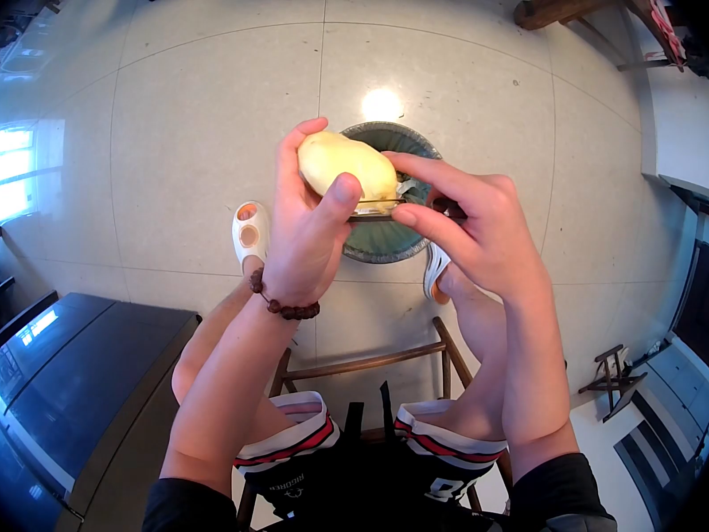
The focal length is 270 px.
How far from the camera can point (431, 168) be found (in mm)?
177

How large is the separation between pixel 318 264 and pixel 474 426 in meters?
0.34

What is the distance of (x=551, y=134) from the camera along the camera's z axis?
66.0 cm

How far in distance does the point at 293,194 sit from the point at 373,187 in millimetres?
64

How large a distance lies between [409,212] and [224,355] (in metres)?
0.19

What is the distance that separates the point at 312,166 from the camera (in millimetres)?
191

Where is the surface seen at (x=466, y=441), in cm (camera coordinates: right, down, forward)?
(17.5, 27.0, 33.0)

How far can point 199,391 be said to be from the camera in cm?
21.7

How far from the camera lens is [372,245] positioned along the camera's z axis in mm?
547

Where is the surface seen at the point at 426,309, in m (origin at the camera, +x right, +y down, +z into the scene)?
(0.239, 0.144, 0.874)

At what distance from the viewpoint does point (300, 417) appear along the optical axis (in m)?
0.51

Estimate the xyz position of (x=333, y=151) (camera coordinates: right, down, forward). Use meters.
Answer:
(-0.015, -0.083, 0.186)

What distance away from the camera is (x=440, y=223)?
180 millimetres

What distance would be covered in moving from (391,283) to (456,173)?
26.79 inches

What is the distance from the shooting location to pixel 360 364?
771 mm

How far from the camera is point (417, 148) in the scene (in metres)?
0.47

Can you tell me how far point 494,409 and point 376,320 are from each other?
1.926ft
